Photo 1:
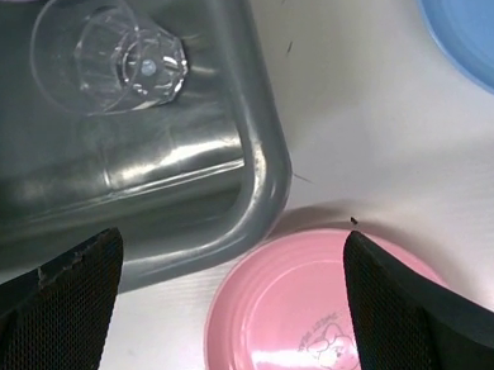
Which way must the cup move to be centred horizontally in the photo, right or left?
right
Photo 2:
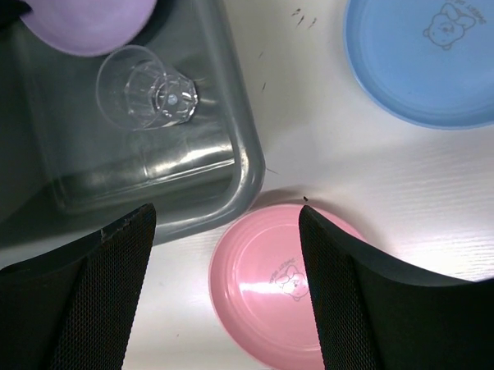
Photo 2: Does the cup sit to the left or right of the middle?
left
